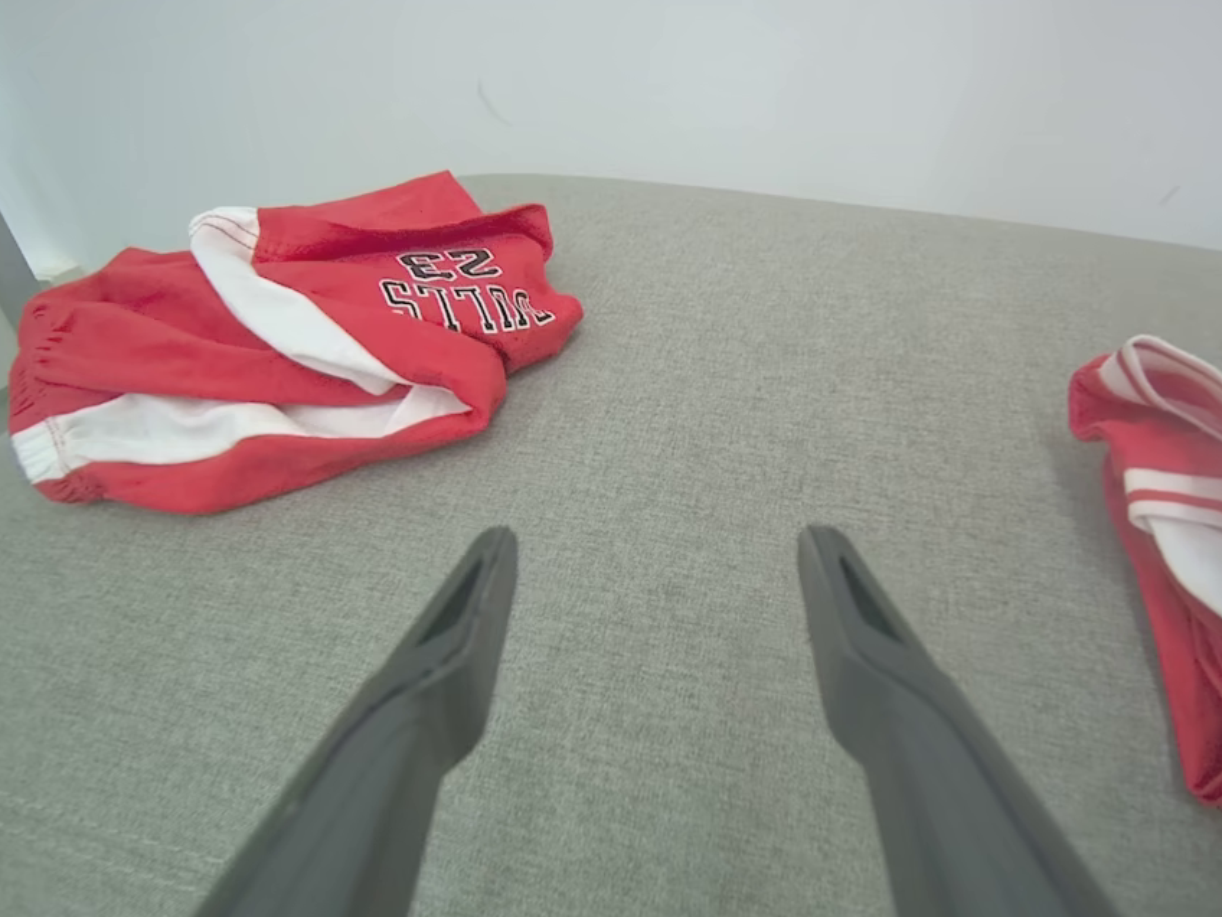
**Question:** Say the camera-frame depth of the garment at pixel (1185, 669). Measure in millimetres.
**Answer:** About 176 mm

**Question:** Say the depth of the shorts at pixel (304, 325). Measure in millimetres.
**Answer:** About 232 mm

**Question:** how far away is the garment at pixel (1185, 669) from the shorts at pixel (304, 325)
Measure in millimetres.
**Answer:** About 280 mm

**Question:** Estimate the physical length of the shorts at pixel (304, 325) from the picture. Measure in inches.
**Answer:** About 7.8 in

